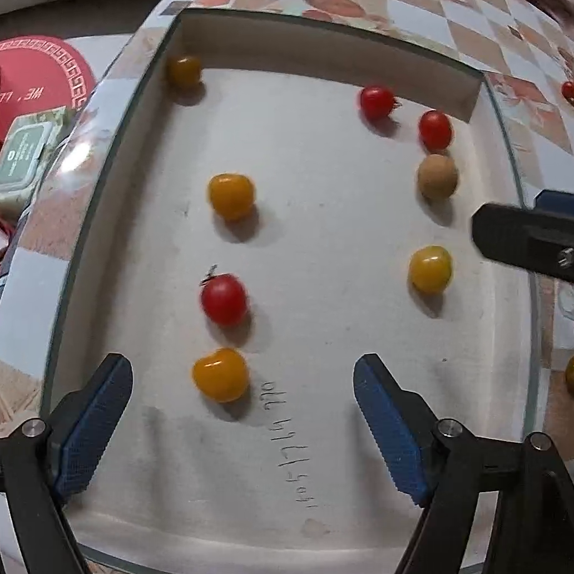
the yellow tomato grip opening ... 21 mm
Euclidean distance the white tray at x=318, y=470 to the yellow tomato at x=219, y=374 ... 64 mm
the yellow tomato z distance from camera ... 124 mm
the white tray distance from viewpoint ... 129 mm
